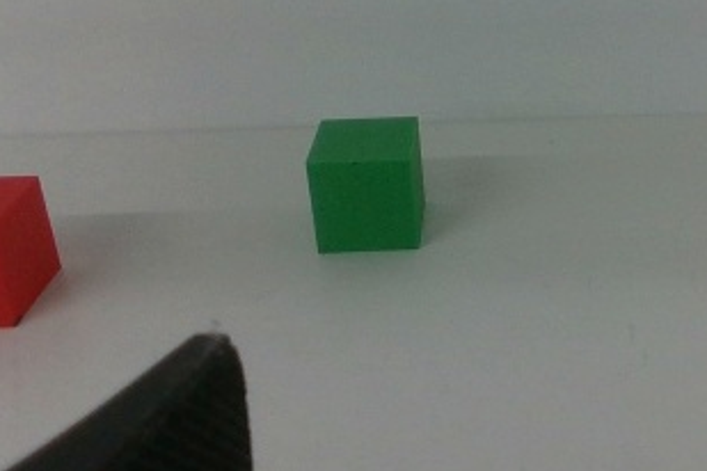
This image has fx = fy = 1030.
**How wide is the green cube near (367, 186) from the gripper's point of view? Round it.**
about 0.05 meters

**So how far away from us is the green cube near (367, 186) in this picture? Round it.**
about 0.50 meters

